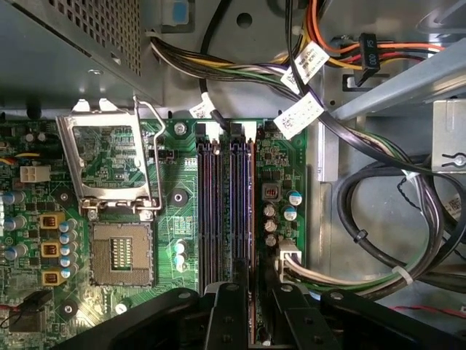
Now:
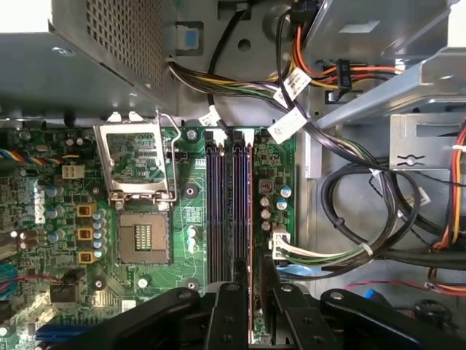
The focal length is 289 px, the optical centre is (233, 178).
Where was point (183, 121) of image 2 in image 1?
[170, 112]
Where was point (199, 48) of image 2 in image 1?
[189, 24]
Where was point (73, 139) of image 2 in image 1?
[34, 134]
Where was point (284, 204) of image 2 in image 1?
[293, 214]
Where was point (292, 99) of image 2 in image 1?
[305, 82]
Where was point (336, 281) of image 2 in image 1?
hidden
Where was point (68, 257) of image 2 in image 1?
[31, 276]
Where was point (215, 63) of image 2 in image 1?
[208, 41]
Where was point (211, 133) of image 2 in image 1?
[203, 126]
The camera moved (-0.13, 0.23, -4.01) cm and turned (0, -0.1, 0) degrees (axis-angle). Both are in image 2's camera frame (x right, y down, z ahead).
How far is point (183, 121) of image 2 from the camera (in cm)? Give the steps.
Same point in image 1: (170, 112)
Lens distortion: small
With the camera's turn undone = (170, 112) rotated by (0, 0.1, 0) degrees = (171, 112)
Parallax in x = 171 - 183 = -12 px
Pixels from centre = 171 - 233 = -62 px
Depth = (focal length × move right - pixels from centre × move ahead) / parallax = (289 × (-0.13) - (-62) × (-4.01)) / (-12) = (-37.57 - 248.62) / (-12) = -286.19 / (-12) = 23.8 cm
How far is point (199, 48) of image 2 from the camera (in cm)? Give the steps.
Same point in image 1: (189, 24)
Lens distortion: small
With the camera's turn undone = (189, 24) rotated by (0, 0.1, 0) degrees = (190, 24)
Parallax in y = 24 - 48 = -24 px
Pixels from centre = 24 - 178 = -154 px
Depth = (focal length × move down - pixels from centre × move ahead) / parallax = (289 × 0.23 - (-154) × (-4.01)) / (-24) = (66.47 - 617.54) / (-24) = -551.07 / (-24) = 23.0 cm
